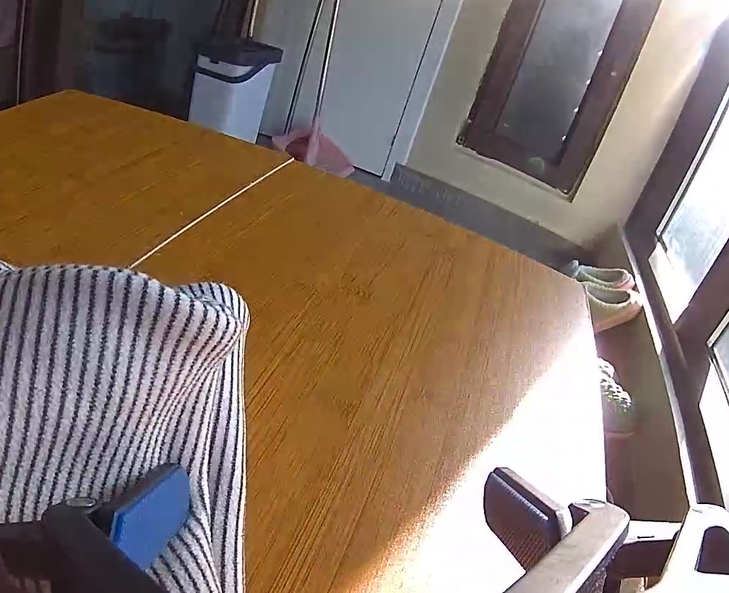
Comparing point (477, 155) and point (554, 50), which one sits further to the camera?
point (477, 155)

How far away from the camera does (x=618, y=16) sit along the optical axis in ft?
4.899

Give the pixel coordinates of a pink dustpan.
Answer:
[314, 150]

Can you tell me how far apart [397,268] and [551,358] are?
0.118 metres

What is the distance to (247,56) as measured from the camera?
1.410 m

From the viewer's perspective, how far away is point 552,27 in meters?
1.591

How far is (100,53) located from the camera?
1363 mm

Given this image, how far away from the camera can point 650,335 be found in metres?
1.178

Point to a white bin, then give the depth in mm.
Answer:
(231, 89), 1419 mm

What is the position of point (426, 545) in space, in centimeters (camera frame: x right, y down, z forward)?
(2.6, 9.7, 19.5)

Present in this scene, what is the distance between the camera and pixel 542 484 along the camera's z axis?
23.9 centimetres

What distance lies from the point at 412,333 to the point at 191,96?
143.7cm

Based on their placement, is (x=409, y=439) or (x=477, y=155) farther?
(x=477, y=155)

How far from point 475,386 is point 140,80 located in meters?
1.752

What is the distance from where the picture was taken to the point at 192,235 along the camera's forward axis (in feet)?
1.051

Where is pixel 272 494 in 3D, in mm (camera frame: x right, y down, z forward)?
(-35, 76, 195)

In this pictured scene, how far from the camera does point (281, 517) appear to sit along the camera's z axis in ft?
0.616

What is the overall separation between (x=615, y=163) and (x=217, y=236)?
1.785 metres

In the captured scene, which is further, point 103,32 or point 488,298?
point 103,32
